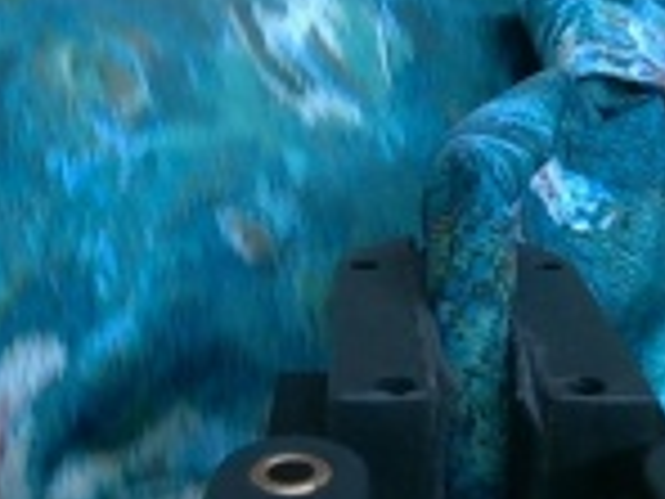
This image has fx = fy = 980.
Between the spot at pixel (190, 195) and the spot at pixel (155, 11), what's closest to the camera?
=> The spot at pixel (190, 195)
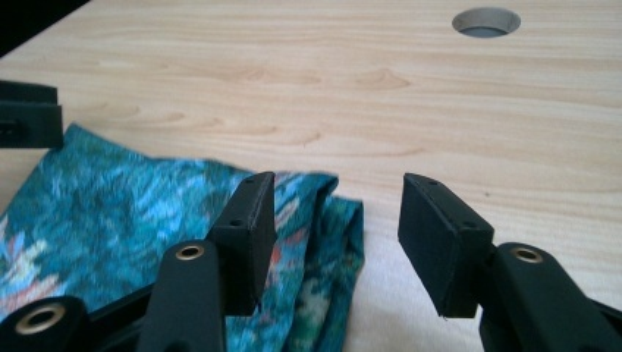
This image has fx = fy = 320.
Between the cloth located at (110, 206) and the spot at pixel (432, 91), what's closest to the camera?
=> The cloth located at (110, 206)
